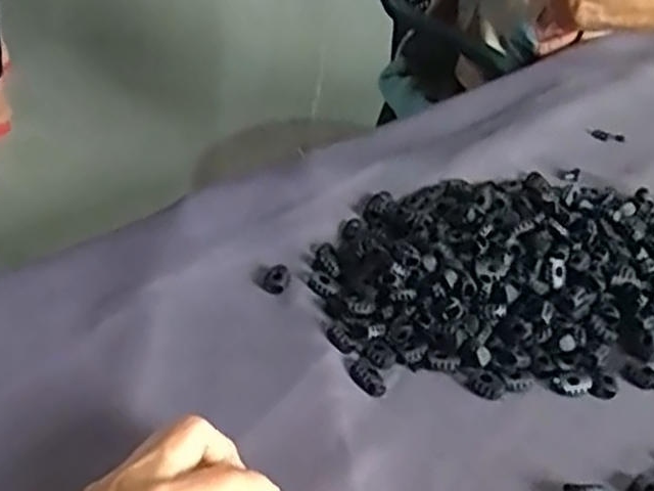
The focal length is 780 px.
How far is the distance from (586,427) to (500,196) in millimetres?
230

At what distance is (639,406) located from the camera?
19.73 inches

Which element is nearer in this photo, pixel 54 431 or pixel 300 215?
pixel 54 431

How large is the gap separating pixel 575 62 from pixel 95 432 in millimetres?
748

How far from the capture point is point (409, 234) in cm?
59.4

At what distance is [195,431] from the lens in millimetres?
384

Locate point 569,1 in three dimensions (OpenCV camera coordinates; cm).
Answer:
(27.4, -27.6, 89.1)

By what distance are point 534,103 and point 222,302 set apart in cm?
46.6

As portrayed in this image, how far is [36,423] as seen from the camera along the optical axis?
43.3cm

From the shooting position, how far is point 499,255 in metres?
0.568

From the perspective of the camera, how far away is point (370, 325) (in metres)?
0.517

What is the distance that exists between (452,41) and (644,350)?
0.725 m

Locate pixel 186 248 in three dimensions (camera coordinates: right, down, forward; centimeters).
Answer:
(-10.0, 0.2, 55.4)

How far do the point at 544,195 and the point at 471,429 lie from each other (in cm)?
24.9

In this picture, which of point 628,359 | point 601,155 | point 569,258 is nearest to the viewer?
point 628,359

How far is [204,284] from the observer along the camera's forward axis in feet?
1.751

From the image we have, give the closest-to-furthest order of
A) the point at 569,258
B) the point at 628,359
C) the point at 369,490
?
the point at 369,490, the point at 628,359, the point at 569,258

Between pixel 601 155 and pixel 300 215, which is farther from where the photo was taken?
pixel 601 155

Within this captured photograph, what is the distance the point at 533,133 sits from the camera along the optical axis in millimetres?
781

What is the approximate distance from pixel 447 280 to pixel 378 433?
12.9cm

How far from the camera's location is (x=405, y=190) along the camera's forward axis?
664mm

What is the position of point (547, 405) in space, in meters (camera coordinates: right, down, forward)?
(0.138, 0.100, 0.494)

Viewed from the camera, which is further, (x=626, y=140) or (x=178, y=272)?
(x=626, y=140)
